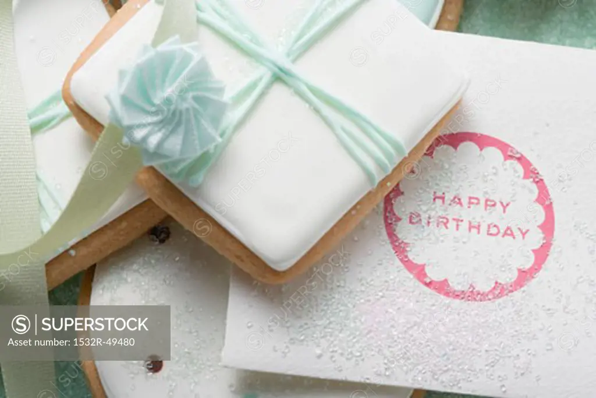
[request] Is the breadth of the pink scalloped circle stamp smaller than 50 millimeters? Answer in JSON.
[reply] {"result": true}
